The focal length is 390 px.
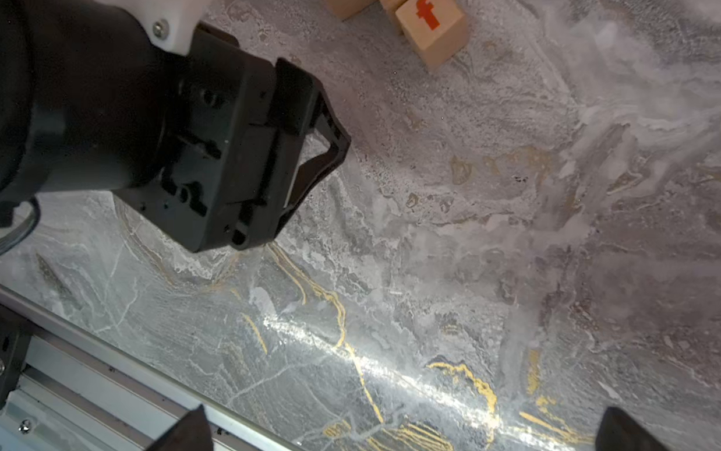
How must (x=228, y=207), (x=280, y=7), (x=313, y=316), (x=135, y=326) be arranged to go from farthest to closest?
(x=135, y=326)
(x=280, y=7)
(x=313, y=316)
(x=228, y=207)

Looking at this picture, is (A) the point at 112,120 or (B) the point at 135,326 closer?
(A) the point at 112,120

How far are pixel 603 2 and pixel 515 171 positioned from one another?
0.104 m

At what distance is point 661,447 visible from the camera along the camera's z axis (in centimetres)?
7.4

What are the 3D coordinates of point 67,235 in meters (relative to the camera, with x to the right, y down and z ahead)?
(-0.234, 0.006, 0.343)

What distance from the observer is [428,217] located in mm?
240

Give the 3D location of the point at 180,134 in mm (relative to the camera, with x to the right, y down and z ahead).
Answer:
(-60, -29, 139)

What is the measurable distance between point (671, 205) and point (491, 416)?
146mm

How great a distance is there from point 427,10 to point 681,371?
0.225 meters

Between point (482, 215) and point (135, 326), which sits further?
point (135, 326)

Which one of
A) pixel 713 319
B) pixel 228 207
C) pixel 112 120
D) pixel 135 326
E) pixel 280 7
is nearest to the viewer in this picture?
pixel 112 120

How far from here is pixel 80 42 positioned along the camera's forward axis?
0.111m

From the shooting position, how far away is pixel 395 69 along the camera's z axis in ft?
0.828

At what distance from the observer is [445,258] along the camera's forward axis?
0.773 feet

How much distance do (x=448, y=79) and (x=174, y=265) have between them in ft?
0.758

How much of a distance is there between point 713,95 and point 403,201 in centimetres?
17.8

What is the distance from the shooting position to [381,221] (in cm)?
25.1

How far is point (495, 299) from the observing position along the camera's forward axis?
0.736 ft

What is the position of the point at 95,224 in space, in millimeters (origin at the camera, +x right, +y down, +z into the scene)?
(-208, -2, 334)

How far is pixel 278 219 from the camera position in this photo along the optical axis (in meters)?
0.165

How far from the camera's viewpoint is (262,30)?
289mm

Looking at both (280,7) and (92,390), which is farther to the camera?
(92,390)

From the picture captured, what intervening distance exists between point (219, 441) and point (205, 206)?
0.678 ft
